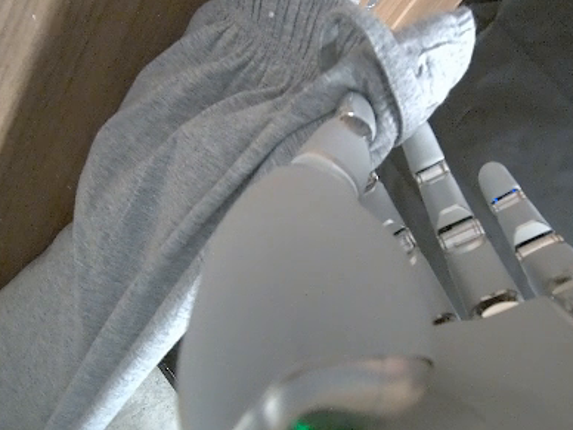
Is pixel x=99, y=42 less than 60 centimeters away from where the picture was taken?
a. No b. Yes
b
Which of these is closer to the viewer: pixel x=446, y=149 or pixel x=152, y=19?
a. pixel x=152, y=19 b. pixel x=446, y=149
a
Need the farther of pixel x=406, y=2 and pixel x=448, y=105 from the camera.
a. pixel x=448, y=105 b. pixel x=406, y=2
a
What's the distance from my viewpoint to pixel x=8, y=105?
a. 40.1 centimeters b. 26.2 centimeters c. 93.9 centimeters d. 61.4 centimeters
b
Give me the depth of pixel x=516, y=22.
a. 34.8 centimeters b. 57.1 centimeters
b
